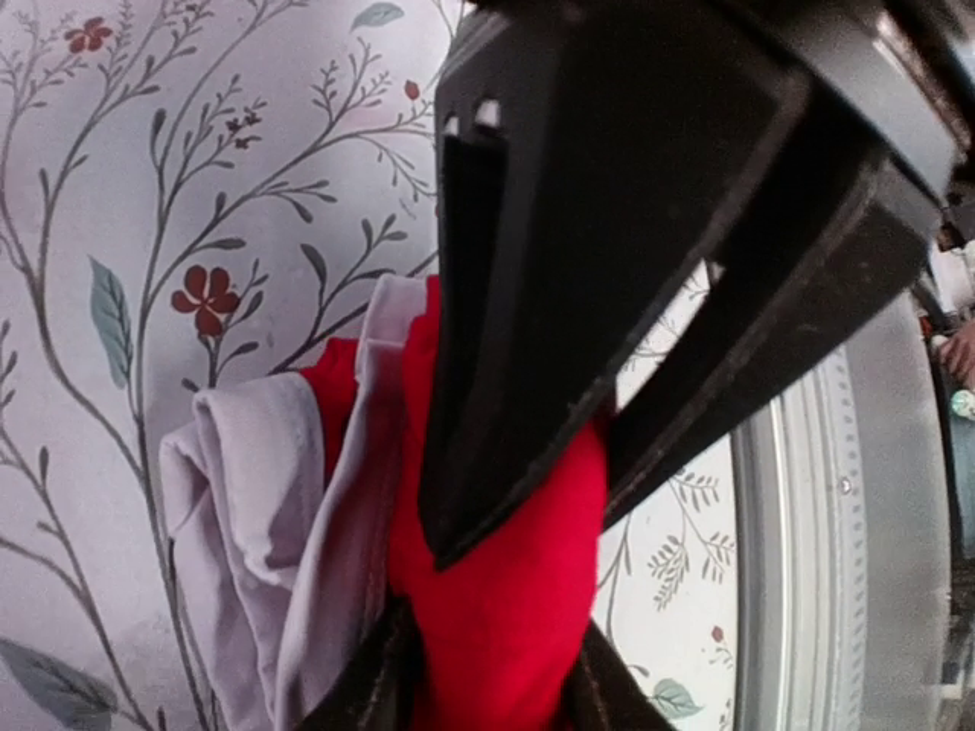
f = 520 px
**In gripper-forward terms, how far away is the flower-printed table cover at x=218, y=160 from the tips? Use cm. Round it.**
about 6cm

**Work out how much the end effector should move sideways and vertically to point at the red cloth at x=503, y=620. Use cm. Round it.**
0cm right; 3cm up

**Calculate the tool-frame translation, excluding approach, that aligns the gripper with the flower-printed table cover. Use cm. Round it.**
6cm left; 8cm up

